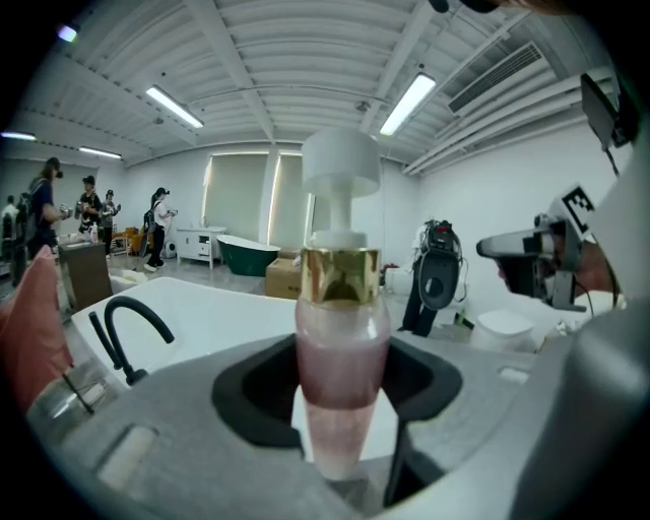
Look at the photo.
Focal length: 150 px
How far off is the spot at pixel (271, 278) from whoever took this picture?
Answer: approximately 1.8 m
Please tell me the depth of the spot at pixel (238, 188) as seen from the camera.
Answer: approximately 2.8 m
Between the spot at pixel (432, 155) and the spot at pixel (429, 214), what's closest to the camera?
Answer: the spot at pixel (432, 155)
